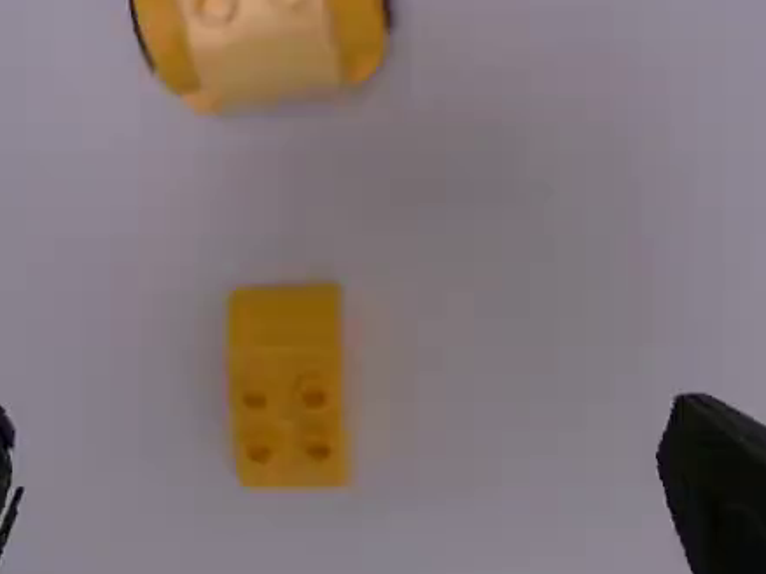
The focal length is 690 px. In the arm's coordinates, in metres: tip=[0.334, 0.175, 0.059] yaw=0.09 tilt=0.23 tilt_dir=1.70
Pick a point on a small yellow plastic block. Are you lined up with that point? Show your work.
Small yellow plastic block: pixel (285, 363)
Spot straight below the gripper: (345, 235)
Error right in the image ≈ -0.014 m
Error up in the image ≈ -0.025 m
Image right, in the arm's axes = (cos(yaw), sin(yaw)) = (cos(0.09), sin(0.09)) = (0.996, 0.090)
Image up, in the arm's axes = (-sin(yaw), cos(yaw)) = (-0.090, 0.996)
Move = error right × image right + error up × image up = -0.014 × (0.996, 0.090) + (-0.025) × (-0.090, 0.996) = (-0.012, -0.026) m
New position = tip + move = (0.334, 0.175) + (-0.012, -0.026) = (0.322, 0.149) m
Distance to move = √((-0.012)² + (-0.026)²) = 0.029 m
Lined up (within 0.02 m)? 0.029 ≥ 0.02, so no
